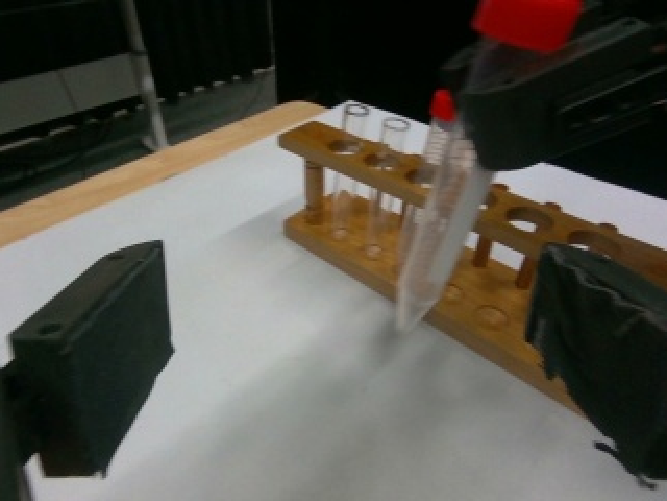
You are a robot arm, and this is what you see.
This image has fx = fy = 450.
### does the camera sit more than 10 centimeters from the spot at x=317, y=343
yes

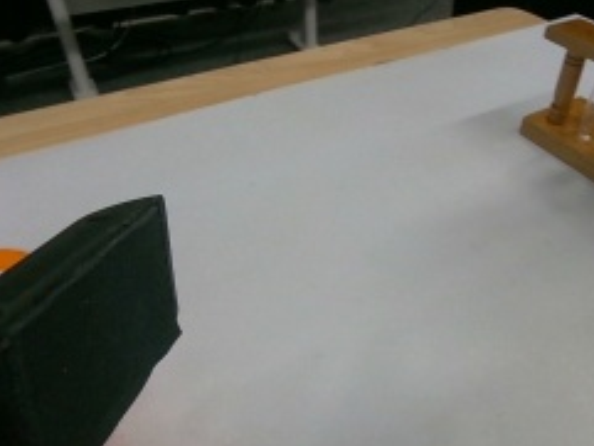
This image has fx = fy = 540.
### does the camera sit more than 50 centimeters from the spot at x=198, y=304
no

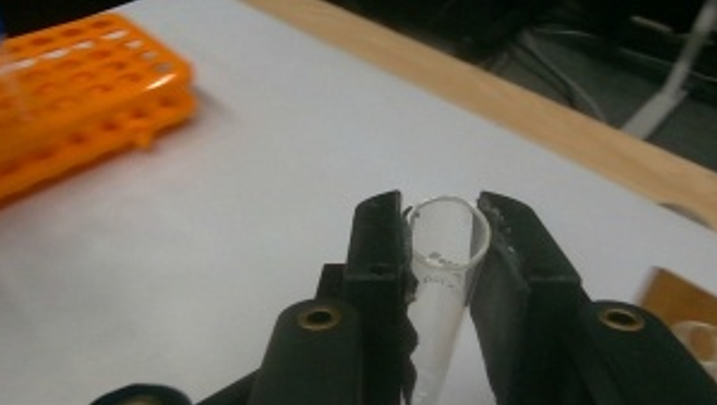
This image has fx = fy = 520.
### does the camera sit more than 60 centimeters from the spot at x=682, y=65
yes

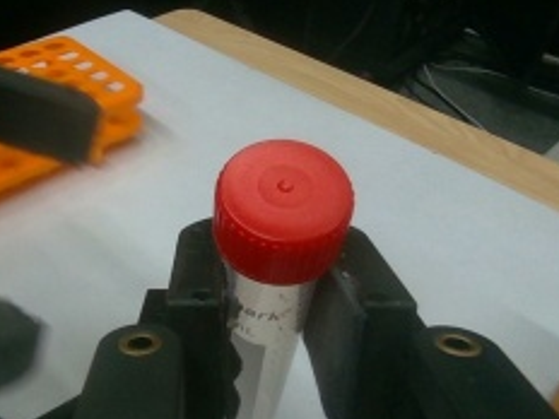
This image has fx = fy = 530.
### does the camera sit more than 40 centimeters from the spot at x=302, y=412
no

